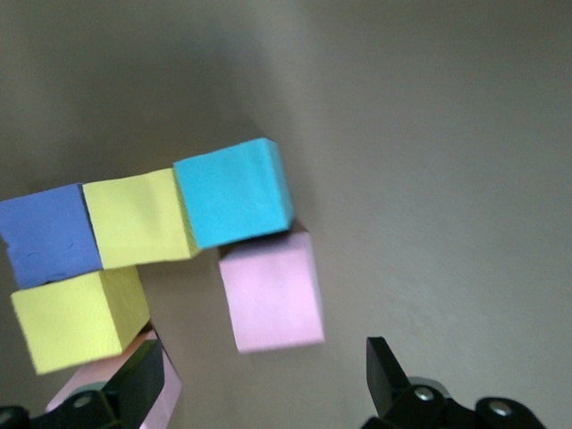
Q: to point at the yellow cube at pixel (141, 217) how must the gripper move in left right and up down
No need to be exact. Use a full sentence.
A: To point right at the yellow cube at pixel (141, 217), I need to shift 82 mm left and 52 mm up.
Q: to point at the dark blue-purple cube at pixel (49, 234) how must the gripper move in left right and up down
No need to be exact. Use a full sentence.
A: To point right at the dark blue-purple cube at pixel (49, 234), I need to shift 145 mm left and 40 mm up.
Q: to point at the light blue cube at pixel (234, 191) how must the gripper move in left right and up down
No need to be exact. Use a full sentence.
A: To point right at the light blue cube at pixel (234, 191), I need to shift 21 mm left and 68 mm up.
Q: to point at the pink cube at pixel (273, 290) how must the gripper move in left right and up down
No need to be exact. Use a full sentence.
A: To point right at the pink cube at pixel (273, 290), I need to shift 2 mm right and 5 mm up.
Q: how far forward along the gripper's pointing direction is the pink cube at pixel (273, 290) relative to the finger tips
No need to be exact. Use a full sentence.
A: Ignoring sideways offset, the pink cube at pixel (273, 290) is ahead of the fingertips along the approach axis by 61 mm.
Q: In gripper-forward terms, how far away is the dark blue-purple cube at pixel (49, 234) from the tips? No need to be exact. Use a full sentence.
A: The remaining forward travel before the fingers are even with the dark blue-purple cube at pixel (49, 234) is 67 mm.
